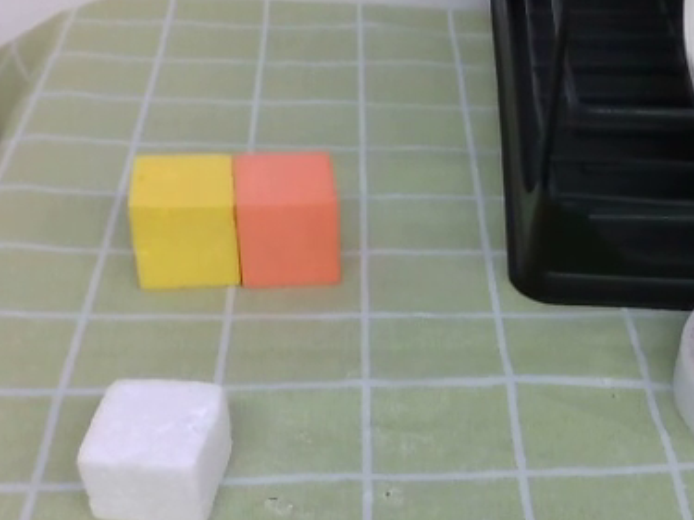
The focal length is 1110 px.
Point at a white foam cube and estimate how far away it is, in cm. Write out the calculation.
Pixel: (154, 448)
Edge pixels: (79, 446), (229, 458)
Size in the image = sqrt((229 - 79)^2 + (458 - 446)^2) = 150 px
True size ≈ 4.4 cm
Distance = focal length * true size / size in the image = 1110 * 4.4 / 150 = 32.6 cm
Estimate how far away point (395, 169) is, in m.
0.51
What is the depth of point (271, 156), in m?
0.44
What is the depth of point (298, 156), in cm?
44.0
